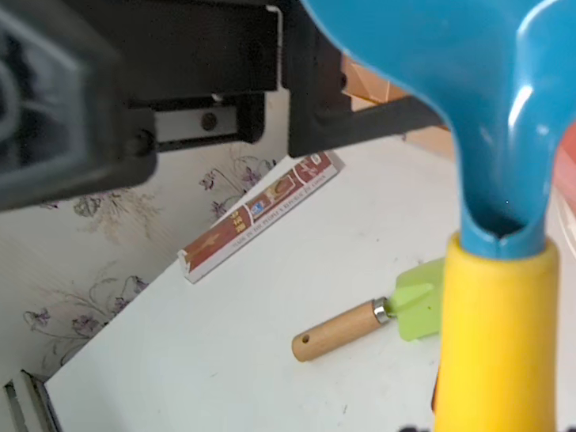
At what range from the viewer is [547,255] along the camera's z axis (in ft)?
0.230

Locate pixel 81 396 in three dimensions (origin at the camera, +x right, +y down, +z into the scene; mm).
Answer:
(-183, 159, 648)

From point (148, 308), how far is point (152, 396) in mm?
114

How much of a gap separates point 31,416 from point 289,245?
28.4 cm

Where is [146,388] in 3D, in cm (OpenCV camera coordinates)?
(-11.8, 14.7, 60.1)

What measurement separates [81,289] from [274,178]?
0.235 m

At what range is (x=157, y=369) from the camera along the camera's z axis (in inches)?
23.96

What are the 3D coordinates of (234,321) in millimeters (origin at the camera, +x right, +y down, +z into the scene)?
(-42, 94, 590)

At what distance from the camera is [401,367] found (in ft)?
1.450

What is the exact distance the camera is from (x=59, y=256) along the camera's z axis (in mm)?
709

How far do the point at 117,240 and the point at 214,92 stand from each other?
58.3 cm

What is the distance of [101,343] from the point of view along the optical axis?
68.5cm

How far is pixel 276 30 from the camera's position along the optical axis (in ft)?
0.615

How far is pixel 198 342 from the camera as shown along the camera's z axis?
600mm

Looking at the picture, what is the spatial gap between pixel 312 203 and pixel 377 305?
0.650ft

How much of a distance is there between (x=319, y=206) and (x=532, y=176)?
0.561 m

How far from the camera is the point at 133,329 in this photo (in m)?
0.671

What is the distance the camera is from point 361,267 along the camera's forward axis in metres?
0.537
